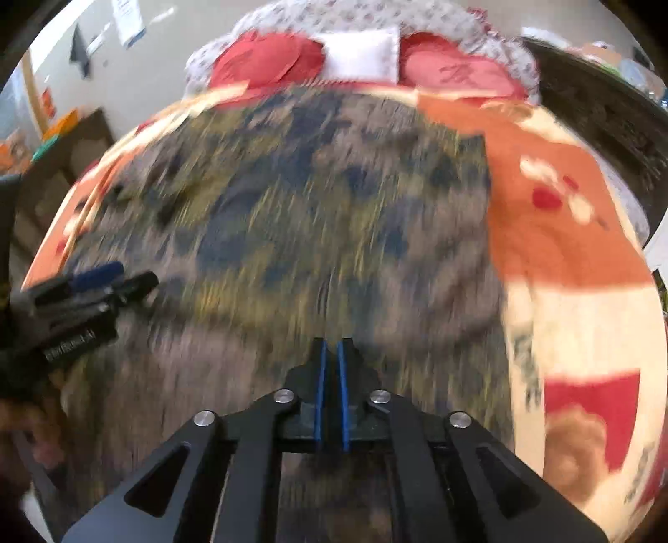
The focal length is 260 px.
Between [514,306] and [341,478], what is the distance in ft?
0.48

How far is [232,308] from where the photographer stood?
0.13 m

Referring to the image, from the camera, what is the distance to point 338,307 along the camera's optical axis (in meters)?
0.13

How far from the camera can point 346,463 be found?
90mm

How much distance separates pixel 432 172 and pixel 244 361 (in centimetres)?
17.2

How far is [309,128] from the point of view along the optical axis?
182 mm

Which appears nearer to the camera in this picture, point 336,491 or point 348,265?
point 336,491

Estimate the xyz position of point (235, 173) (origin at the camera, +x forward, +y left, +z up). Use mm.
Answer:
(185, 81, 86)

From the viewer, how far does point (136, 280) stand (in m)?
0.13

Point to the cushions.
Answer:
(267, 58)

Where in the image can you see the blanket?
(563, 250)

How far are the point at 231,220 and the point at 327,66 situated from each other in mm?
607

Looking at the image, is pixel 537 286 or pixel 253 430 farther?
pixel 537 286

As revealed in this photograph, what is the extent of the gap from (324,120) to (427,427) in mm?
215

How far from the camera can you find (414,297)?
129mm

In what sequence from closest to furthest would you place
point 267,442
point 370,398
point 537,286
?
1. point 267,442
2. point 370,398
3. point 537,286

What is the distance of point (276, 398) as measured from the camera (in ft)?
0.25

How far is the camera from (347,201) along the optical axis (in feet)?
0.52

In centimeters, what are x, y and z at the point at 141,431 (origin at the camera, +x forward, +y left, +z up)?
(9.5, 10.9, -8.5)
